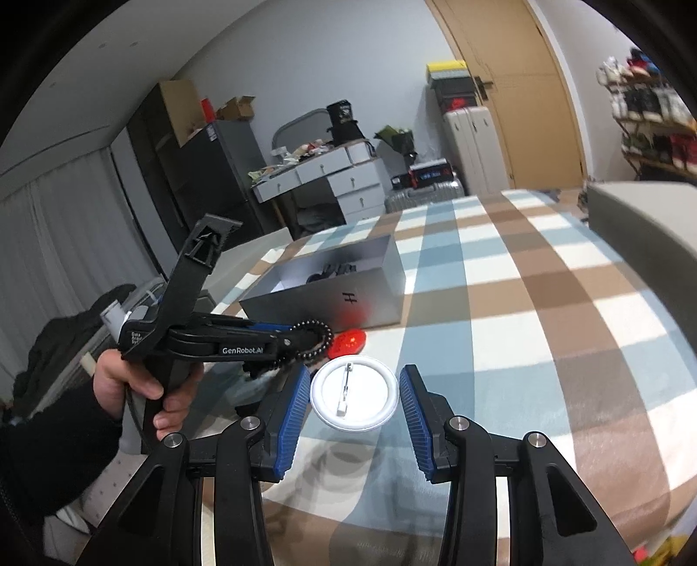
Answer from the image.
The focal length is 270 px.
Question: What's the camera's distance to point (445, 207)? Round it.
Answer: 23 inches

Question: For this image, determine the depth of point (417, 274). Round it.
Answer: 13 inches

Question: Between point (451, 353) and point (269, 129), how far is it? Round it.
Answer: 100 inches

Question: Tell me whether point (314, 179) is closer to the camera than point (451, 353). True or false?
Answer: false

